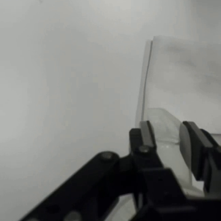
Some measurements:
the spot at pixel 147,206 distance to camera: 9 cm
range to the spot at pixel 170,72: 39 cm
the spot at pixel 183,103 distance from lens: 38 cm
